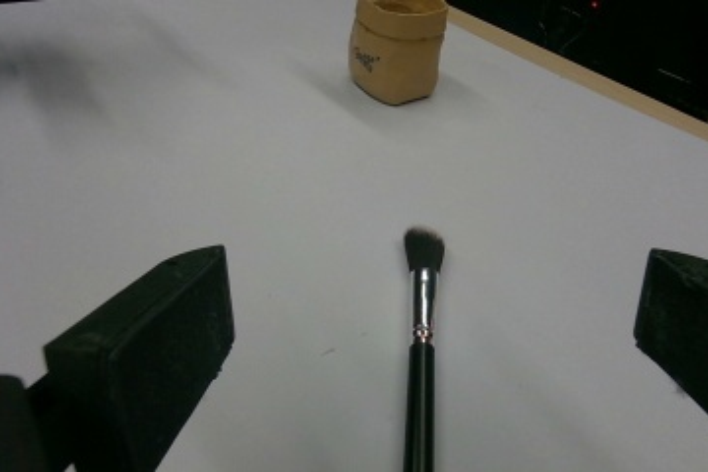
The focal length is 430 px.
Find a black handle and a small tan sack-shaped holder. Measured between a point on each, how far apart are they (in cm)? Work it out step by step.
Black handle: pixel (421, 400), depth ≈ 17.8 cm
Small tan sack-shaped holder: pixel (398, 28), depth ≈ 32.5 cm
Gap in the image plane ≈ 22.7 cm
Depth gap = 32.5 − 17.8 = 14.7 cm
Distance = √(gap in the image plane² + depth gap²) = √(22.7² + 14.7²) = 27.0 cm
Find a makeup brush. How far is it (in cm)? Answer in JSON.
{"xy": [423, 242], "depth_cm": 23.9}
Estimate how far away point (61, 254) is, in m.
0.224
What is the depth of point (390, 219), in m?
0.267
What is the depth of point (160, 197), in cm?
26.2
